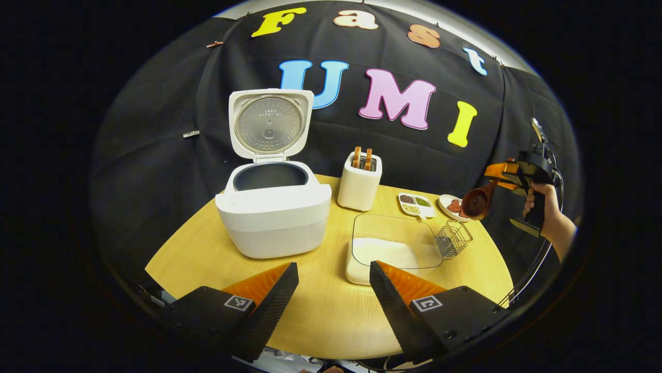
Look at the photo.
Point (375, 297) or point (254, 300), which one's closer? point (254, 300)
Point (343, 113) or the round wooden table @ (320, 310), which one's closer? round wooden table @ (320, 310)
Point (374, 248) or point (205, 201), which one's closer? point (374, 248)
